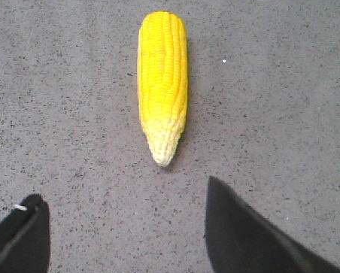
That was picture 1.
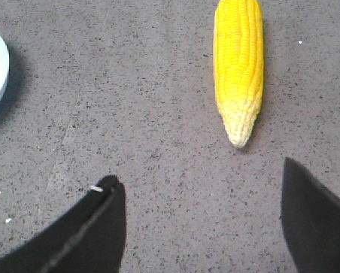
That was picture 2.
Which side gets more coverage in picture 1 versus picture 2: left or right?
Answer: Right.
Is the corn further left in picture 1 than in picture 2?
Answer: Yes.
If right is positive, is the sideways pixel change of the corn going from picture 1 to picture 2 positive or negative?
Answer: Positive.
